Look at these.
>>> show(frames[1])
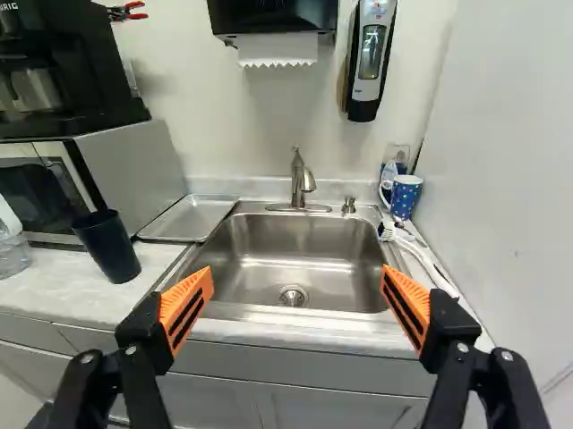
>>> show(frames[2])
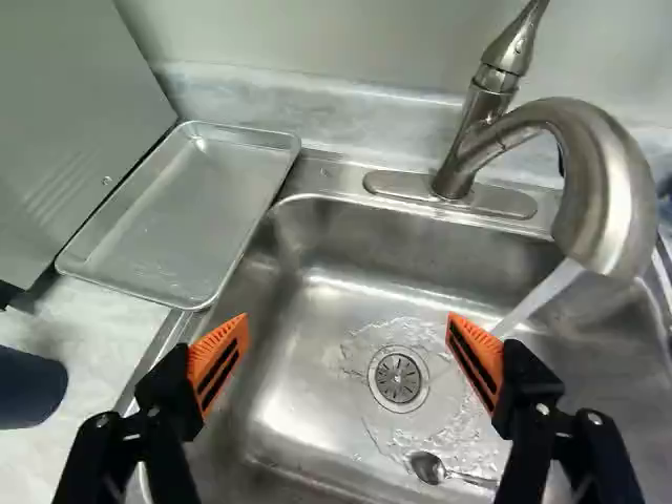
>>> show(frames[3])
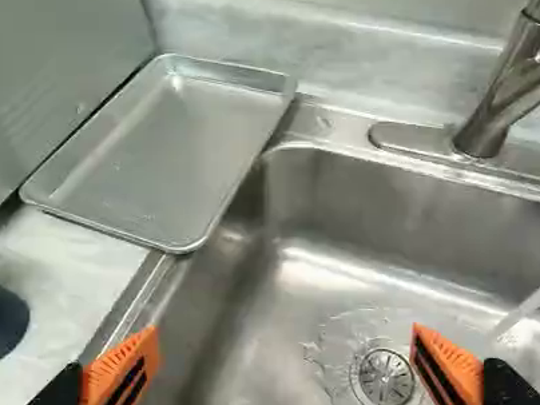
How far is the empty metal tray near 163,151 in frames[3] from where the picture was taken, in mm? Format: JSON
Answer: {"result_mm": 449}
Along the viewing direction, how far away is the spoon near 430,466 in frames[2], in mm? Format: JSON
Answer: {"result_mm": 395}
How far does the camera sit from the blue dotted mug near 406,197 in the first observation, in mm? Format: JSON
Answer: {"result_mm": 693}
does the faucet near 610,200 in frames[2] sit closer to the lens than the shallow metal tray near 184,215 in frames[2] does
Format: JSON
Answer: {"result": true}
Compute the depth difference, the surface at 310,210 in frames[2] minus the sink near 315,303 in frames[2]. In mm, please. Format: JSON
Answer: {"result_mm": -97}
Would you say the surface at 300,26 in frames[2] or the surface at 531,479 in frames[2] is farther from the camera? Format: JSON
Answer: {"result": "surface at 300,26 in frames[2]"}
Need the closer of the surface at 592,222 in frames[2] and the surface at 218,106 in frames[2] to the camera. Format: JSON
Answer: {"result": "surface at 592,222 in frames[2]"}
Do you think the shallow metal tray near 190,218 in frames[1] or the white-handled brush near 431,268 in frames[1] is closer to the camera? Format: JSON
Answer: {"result": "white-handled brush"}
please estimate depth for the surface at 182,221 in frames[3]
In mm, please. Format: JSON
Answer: {"result_mm": 365}
